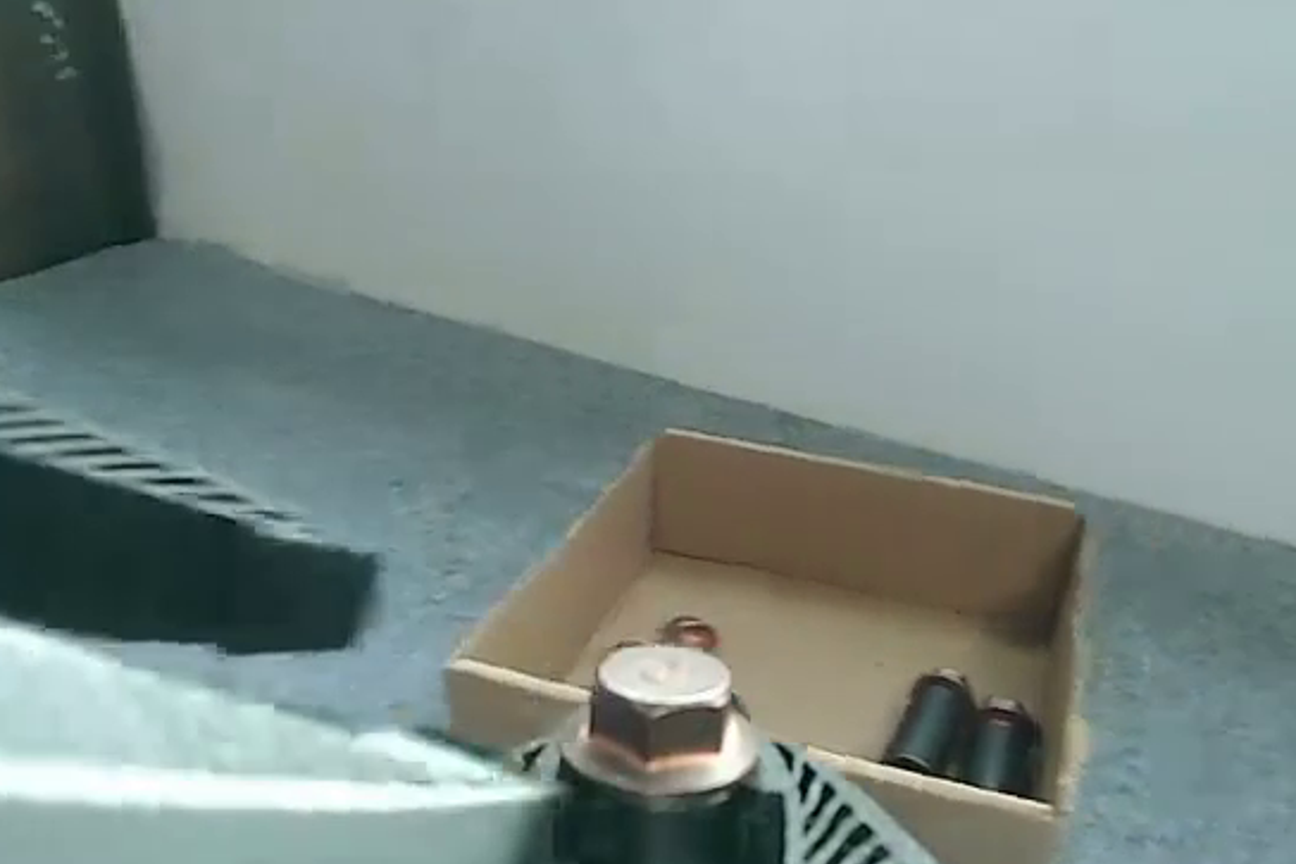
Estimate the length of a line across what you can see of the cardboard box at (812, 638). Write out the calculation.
Actual span ~ 16.7 cm
Edge pixels: (557, 548), (1087, 735)
Span in the image = sqrt((1087 - 557)**2 + (735 - 548)**2) = 562 px
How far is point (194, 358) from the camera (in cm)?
57.5
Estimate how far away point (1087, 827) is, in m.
0.308
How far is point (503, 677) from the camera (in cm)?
27.1
